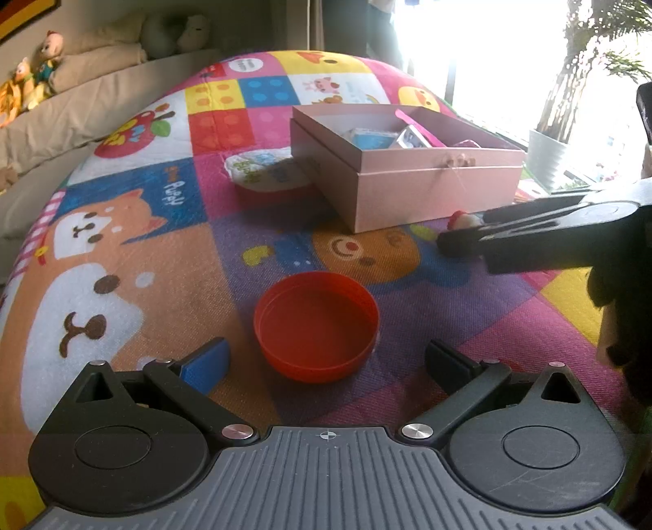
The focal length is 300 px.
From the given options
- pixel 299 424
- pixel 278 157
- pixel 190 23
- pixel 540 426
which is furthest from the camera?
pixel 190 23

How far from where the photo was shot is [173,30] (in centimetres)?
83.0

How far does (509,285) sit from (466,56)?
9.208 feet

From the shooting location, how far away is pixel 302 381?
138mm

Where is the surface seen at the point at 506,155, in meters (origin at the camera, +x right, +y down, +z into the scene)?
(0.172, -0.109, 0.240)

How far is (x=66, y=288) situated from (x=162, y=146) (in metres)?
0.274

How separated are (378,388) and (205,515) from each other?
0.113 m

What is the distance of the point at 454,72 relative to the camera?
83.55 inches

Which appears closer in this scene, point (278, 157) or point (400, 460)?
point (400, 460)

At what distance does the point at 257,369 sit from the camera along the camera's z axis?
0.143 metres

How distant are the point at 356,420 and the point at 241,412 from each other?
53 mm

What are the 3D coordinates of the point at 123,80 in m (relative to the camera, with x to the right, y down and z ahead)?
(-0.784, -0.726, 0.809)

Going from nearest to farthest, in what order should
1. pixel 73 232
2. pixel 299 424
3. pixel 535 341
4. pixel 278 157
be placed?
pixel 299 424
pixel 535 341
pixel 73 232
pixel 278 157

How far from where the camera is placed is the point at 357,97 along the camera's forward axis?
1.719 ft

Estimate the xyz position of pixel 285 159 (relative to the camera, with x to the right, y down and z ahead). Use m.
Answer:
(-0.052, -0.137, 0.362)

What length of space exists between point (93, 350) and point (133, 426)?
4.92 inches

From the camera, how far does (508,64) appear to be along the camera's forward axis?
65.07 inches

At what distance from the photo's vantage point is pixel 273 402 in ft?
0.426

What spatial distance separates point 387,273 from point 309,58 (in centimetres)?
57.8

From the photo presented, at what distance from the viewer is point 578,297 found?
0.180 m

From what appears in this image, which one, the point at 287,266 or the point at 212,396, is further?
the point at 287,266

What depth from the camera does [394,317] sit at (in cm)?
17.2
